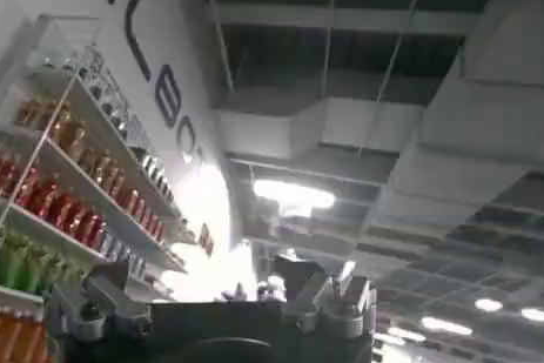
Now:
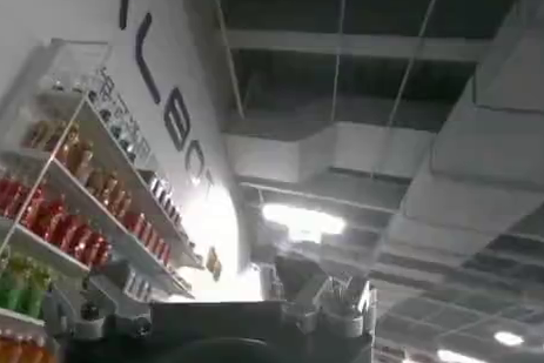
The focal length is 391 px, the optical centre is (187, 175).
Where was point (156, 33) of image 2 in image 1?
[145, 7]
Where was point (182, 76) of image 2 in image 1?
[172, 52]
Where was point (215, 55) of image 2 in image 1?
[205, 30]
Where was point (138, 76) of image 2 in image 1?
[127, 53]
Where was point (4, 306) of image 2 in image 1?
[1, 283]
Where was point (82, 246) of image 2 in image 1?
[77, 223]
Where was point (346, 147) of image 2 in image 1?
[336, 122]
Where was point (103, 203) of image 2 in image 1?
[97, 181]
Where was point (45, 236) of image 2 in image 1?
[40, 214]
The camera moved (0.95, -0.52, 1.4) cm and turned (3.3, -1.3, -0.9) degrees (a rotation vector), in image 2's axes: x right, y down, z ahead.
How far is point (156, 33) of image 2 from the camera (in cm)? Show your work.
In image 1: (145, 7)
Lens distortion: small
Corrected for the turn = (145, 7) rotated by (-3.3, 1.3, 0.9) degrees = (157, 33)
Shift in x = 157 − 156 = 1 px, too small to triangulate
Depth by eye ≈ 306.4 cm
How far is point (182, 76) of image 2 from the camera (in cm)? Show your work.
In image 1: (172, 52)
Lens distortion: small
Corrected for the turn = (172, 52) rotated by (-3.3, 1.3, 0.9) degrees = (183, 76)
Shift in x = 183 − 182 = 1 px, too small to triangulate
Depth by eye ≈ 366.7 cm
